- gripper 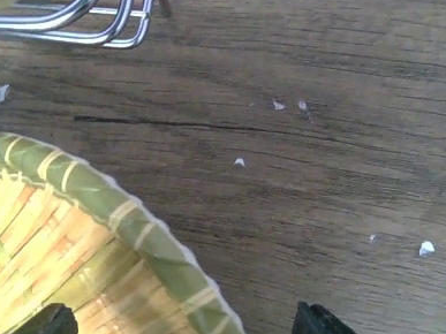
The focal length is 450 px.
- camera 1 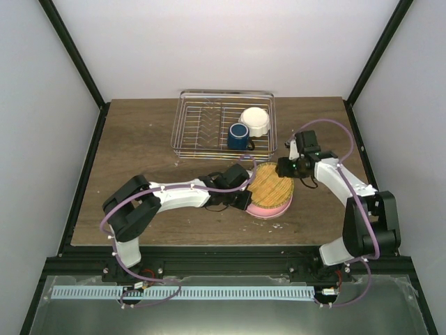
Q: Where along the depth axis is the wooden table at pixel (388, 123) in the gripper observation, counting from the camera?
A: approx. 162 millimetres
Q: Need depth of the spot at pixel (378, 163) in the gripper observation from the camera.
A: approx. 162 millimetres
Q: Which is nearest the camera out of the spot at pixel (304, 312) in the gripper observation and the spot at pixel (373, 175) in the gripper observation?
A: the spot at pixel (304, 312) in the gripper observation
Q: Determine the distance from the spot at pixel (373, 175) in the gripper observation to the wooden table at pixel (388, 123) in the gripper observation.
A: approx. 19 millimetres
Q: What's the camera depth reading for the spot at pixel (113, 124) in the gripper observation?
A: approx. 178 millimetres
